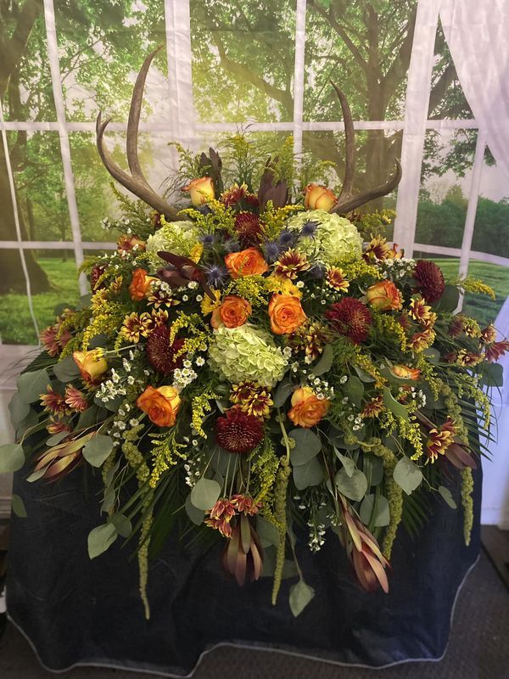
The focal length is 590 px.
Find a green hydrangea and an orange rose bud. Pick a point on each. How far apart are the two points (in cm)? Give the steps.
Green hydrangea: at (246, 356), depth ≈ 109.0 cm
Orange rose bud: at (159, 405), depth ≈ 107.4 cm
Difference across the image ≈ 18.1 cm
Depth difference = 109.0 − 107.4 = 1.6 cm
Distance = √(difference across the image² + depth difference²) = √(18.1² + 1.6²) = 18.2 cm
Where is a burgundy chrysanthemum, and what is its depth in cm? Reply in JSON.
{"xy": [238, 431], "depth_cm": 108.8}
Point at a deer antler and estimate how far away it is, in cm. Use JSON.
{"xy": [131, 150], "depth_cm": 143.6}
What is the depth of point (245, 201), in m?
1.38
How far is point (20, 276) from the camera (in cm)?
188.7
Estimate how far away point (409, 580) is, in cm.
145.9
